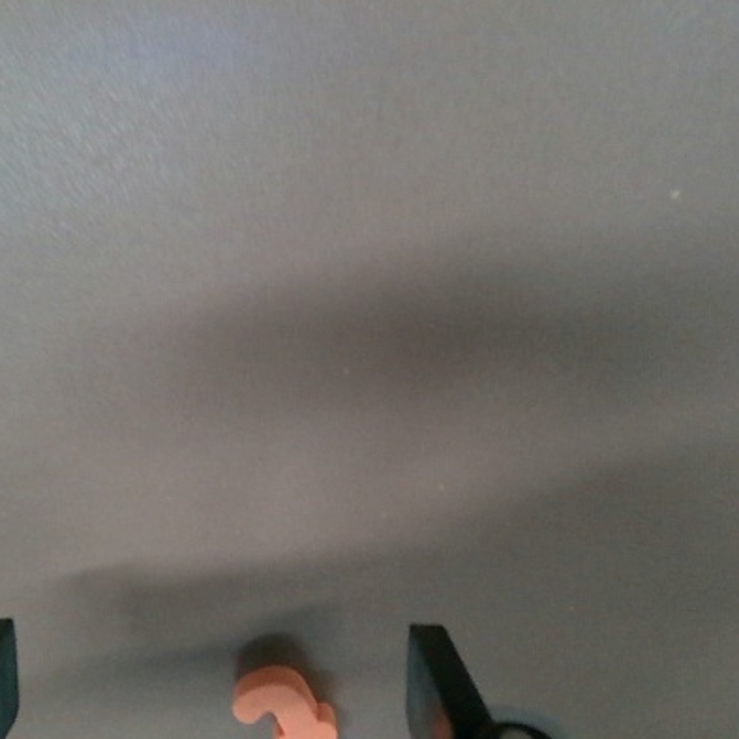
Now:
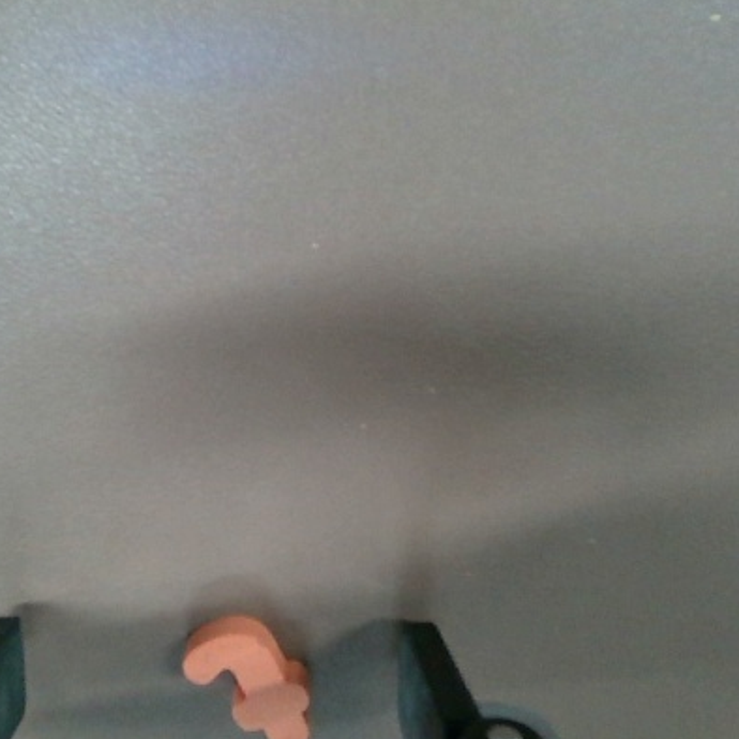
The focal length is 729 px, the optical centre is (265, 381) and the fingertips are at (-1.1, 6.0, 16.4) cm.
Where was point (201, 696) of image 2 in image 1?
[246, 730]
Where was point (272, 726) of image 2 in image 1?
out of view
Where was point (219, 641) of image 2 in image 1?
[262, 689]
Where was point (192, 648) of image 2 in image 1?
[240, 694]
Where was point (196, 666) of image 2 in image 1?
[243, 709]
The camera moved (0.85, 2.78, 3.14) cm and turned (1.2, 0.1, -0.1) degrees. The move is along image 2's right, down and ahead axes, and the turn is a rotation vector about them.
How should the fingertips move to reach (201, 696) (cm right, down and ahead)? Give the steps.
Same point in image 1: (246, 730)
Lens distortion: small
With the camera's turn undone = (246, 730) rotated by (-1.2, -0.1, 0.1) degrees = (244, 749)
Shift in y = 749 - 696 = 53 px
Pixels from centre = 749 - 381 = 368 px
Depth = (focal length * move down - pixels from centre * move ahead) / shift = (729 * 2.78 - 368 * 3.14) / 53 = (2026.62 - 1155.52) / 53 = 871.1 / 53 = 16.4 cm
Right of the camera = (x - centre x) * depth / focal length = (201 - 265) * 16.4 / 729 = -1.4 cm
Down from the camera = (y - centre y) * depth / focal length = (696 - 381) * 16.4 / 729 = 7.1 cm
Offset = (right, down, depth) - fingertips = (-1.4, 7.1, 16.4) - (-1.1, 6.0, 16.4) = (-0.3, 1.1, 0.0) cm
Between the fingers? maybe
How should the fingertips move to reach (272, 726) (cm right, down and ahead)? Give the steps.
Same point in image 1: out of view, so can't triangulate
Estimated depth ≈ 15.2 cm
Right of the camera = (x - centre x) * depth / focal length = (272 - 265) * 15.2 / 729 = 0.1 cm
Down from the camera = (y - centre y) * depth / focal length = (726 - 381) * 15.2 / 729 = 7.2 cm
Offset = (right, down, depth) - fingertips = (0.1, 7.2, 15.2) - (-1.1, 6.0, 16.4) = (1.2, 1.2, -1.2) cm
Between the fingers? maybe
